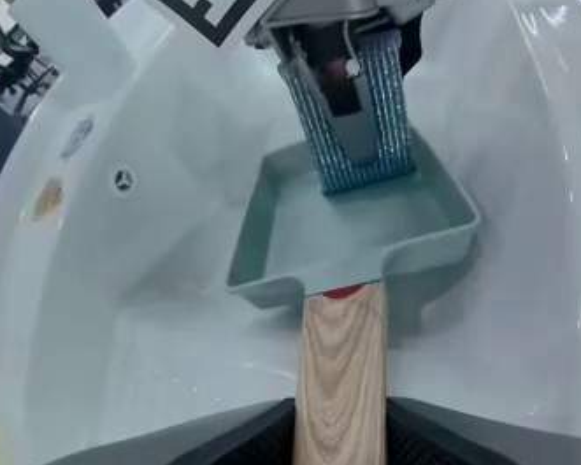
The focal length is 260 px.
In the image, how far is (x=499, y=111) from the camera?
191 mm

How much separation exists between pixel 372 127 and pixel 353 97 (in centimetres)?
2.9

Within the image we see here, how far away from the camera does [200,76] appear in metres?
0.265

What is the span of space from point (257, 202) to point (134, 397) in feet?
0.605

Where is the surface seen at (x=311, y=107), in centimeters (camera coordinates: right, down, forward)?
(1.4, -9.2, 19.0)

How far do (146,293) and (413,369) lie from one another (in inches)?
8.40

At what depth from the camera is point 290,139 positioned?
0.321m

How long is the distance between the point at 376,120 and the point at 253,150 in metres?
0.175

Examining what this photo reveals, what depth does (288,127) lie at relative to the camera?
332 mm

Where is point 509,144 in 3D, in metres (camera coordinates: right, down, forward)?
(0.178, -0.080, 0.176)

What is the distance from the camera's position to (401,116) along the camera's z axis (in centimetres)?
18.3

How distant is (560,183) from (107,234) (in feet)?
1.129

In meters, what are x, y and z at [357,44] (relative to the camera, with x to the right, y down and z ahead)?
(0.036, -0.114, 0.143)

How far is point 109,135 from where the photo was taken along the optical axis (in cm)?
19.0

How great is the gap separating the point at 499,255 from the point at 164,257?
26.9 cm

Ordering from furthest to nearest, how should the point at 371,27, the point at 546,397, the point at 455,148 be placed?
1. the point at 455,148
2. the point at 371,27
3. the point at 546,397

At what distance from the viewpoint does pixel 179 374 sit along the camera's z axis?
0.153 m

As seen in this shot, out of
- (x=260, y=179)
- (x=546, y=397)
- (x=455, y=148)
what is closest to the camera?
(x=546, y=397)

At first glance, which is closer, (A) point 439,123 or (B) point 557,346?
(B) point 557,346

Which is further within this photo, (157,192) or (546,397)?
(157,192)

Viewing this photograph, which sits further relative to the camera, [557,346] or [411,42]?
[411,42]

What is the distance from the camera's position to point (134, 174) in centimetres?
21.1

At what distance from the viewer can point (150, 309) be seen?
0.202m
